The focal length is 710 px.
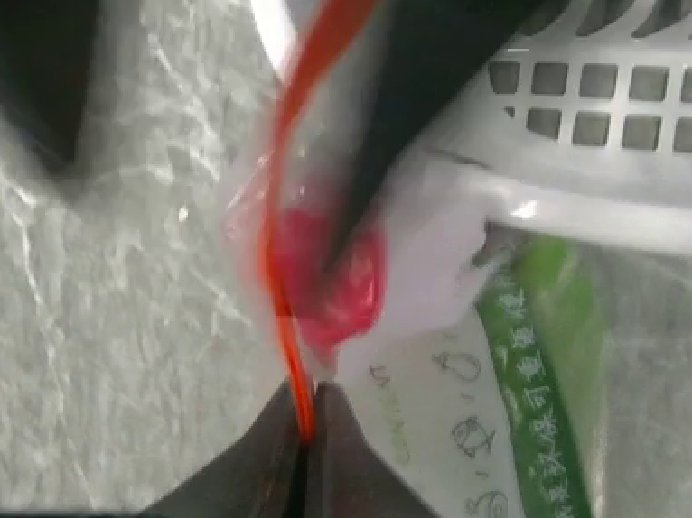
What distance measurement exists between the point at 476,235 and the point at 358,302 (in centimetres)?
4.1

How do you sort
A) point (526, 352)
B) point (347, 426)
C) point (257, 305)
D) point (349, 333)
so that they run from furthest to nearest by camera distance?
point (257, 305) > point (526, 352) > point (349, 333) > point (347, 426)

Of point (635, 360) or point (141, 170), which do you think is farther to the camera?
point (141, 170)

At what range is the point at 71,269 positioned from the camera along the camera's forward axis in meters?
0.45

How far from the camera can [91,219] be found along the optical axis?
44.0cm

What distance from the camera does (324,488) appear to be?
0.280ft

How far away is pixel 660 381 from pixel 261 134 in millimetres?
242

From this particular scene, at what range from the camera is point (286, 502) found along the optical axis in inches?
3.22

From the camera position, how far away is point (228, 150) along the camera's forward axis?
0.41 metres

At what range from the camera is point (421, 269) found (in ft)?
0.55

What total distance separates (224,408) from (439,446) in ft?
0.87

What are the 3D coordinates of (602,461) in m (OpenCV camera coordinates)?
(0.123, 0.097, 0.331)

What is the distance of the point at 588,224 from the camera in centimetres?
18.2

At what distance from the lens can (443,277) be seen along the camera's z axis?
0.17 m

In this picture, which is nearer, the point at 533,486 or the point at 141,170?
the point at 533,486

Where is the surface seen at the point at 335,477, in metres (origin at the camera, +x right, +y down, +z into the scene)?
(-0.001, 0.028, 0.089)

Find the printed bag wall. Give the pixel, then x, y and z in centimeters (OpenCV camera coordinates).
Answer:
(467,383), at (2.9, 3.0, 16.9)

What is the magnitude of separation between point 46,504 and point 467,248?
0.39 metres
